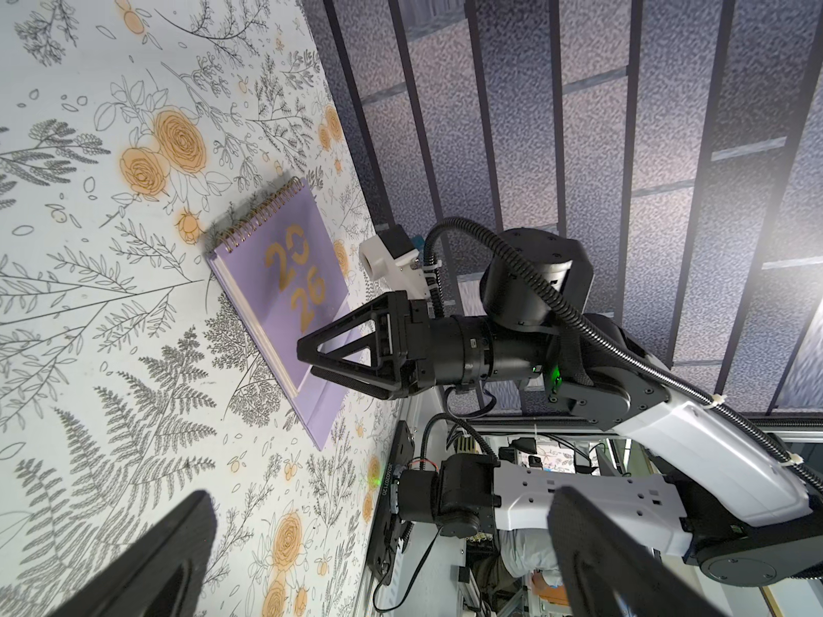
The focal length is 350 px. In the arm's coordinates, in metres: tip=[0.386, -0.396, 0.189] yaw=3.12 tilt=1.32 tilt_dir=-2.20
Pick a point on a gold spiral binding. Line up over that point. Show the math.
Gold spiral binding: at (265, 211)
Going straight down, the gripper lands at: (48, 496)
Error right in the image ≈ 0.076 m
Error up in the image ≈ 0.203 m
Image right, in the arm's axes = (cos(yaw), sin(yaw)) = (cos(3.12), sin(3.12)) = (-1.000, 0.022)
Image up, in the arm's axes = (-sin(yaw), cos(yaw)) = (-0.022, -1.000)
Move = error right * image right + error up * image up = 0.076 * (-1.000, 0.022) + 0.203 * (-0.022, -1.000) = (-0.080, -0.201) m
Goal = tip + move = (0.386, -0.396) + (-0.080, -0.201) = (0.306, -0.597) m
Length of the move = sqrt((-0.080)^2 + (-0.201)^2) = 0.216 m
Already lined up (within 0.02 m)? 0.216 >= 0.02, so no
